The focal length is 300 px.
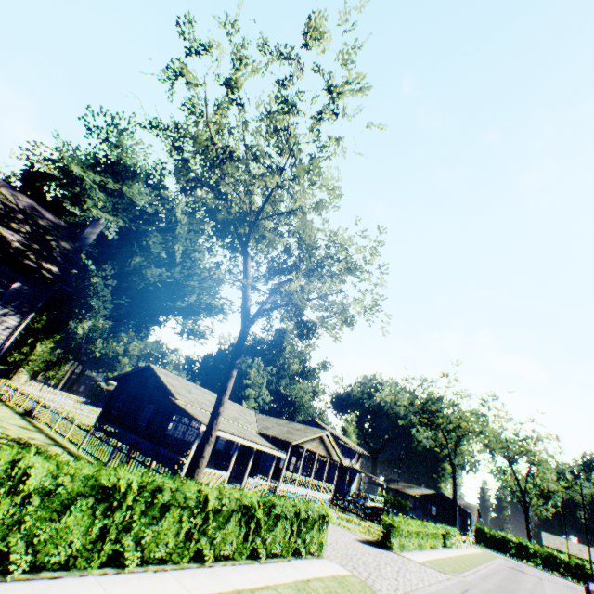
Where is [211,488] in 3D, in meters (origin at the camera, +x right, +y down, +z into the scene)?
(-2.57, 5.74, 8.90)

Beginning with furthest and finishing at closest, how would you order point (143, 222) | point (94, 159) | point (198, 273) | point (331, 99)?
1. point (198, 273)
2. point (143, 222)
3. point (94, 159)
4. point (331, 99)

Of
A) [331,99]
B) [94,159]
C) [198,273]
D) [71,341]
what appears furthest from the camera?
[71,341]

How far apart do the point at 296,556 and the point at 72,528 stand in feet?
29.2

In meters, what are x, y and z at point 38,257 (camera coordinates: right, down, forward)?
(-12.08, -1.84, 13.88)

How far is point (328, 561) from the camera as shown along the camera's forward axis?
12219mm

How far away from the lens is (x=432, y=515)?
68.0 m

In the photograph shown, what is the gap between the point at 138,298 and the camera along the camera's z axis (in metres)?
48.8

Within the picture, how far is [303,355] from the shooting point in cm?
7431

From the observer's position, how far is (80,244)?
58.6 ft

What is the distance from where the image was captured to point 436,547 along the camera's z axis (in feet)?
90.4

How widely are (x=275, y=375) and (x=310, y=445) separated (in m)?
37.2

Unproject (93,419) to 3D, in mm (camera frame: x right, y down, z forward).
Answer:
(-26516, 15885, 38656)

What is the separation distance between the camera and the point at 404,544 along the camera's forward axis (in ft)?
66.9

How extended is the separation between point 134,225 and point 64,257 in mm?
31110

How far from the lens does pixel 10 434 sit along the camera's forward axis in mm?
15344

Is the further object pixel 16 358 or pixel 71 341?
pixel 71 341

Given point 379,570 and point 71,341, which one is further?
point 71,341

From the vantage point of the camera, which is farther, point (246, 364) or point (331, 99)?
point (246, 364)

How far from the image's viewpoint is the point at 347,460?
167 ft

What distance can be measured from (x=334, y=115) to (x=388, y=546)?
27.2 metres

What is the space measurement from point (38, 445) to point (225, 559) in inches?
497

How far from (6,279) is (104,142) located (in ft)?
112
